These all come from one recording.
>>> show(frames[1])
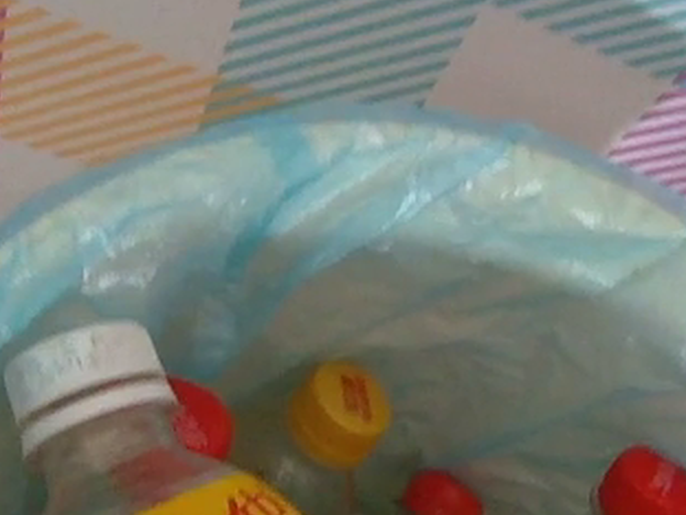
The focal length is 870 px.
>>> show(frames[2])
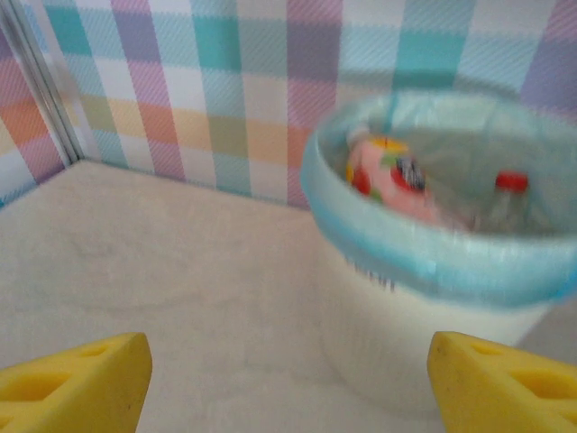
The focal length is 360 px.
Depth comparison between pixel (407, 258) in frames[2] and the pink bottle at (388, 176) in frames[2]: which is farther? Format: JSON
{"answer": "pink bottle at (388, 176) in frames[2]"}
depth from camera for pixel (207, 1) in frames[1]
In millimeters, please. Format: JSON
{"answer_mm": 357}
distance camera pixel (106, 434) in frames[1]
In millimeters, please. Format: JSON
{"answer_mm": 159}
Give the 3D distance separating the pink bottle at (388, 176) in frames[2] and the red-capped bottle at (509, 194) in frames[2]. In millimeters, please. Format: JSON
{"answer_mm": 170}
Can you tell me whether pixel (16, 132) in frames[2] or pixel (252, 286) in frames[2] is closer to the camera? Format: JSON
{"answer": "pixel (252, 286) in frames[2]"}
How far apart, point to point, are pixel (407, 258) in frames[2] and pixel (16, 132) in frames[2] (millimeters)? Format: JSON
{"answer_mm": 918}
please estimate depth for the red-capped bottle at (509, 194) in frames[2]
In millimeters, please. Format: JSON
{"answer_mm": 387}
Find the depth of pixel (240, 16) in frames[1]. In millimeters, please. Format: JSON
{"answer_mm": 360}
